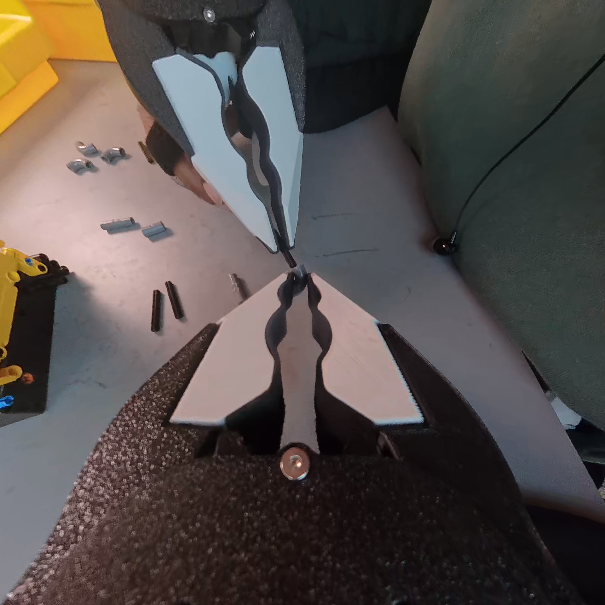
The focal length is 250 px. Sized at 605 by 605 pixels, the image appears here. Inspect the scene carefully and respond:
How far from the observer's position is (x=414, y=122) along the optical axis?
0.694ft

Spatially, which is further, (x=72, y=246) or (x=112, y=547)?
(x=72, y=246)

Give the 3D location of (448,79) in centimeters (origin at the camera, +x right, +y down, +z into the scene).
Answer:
(9.8, -15.0, 17.1)

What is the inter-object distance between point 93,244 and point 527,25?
0.996 feet

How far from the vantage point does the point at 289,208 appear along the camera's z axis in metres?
0.15

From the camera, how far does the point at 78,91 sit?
0.950 feet

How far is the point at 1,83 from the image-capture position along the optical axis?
240 mm

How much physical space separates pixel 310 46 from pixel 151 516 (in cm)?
35.3

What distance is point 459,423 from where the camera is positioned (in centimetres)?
6.4

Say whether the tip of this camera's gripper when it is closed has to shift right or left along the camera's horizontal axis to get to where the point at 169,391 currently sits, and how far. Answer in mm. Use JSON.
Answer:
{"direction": "left", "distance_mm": 37}

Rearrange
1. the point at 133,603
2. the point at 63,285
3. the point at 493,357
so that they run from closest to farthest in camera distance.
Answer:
the point at 133,603 < the point at 493,357 < the point at 63,285

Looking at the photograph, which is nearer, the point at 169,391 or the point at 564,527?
the point at 169,391

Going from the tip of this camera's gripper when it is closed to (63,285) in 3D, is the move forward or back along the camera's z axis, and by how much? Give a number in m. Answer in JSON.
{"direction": "forward", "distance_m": 0.038}

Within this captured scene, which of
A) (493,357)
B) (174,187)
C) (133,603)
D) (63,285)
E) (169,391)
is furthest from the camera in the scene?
(174,187)

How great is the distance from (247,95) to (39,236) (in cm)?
21.1

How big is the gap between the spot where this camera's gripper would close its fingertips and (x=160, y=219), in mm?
145

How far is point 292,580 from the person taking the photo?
38 mm

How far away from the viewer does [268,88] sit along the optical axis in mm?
134

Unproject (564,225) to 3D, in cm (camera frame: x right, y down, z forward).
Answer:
(13.4, -3.9, 13.0)

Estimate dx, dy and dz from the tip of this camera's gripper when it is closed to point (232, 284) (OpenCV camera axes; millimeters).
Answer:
(-50, 1, 29)

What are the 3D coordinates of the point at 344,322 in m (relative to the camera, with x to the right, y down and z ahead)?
(0.016, 0.008, 0.097)

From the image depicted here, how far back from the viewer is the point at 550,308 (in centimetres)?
13.9

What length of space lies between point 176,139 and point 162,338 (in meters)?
0.12

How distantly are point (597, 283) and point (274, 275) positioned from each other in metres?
0.18

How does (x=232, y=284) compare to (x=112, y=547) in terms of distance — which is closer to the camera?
(x=112, y=547)

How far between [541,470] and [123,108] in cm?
46.2

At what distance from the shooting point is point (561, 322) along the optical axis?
13.6 cm
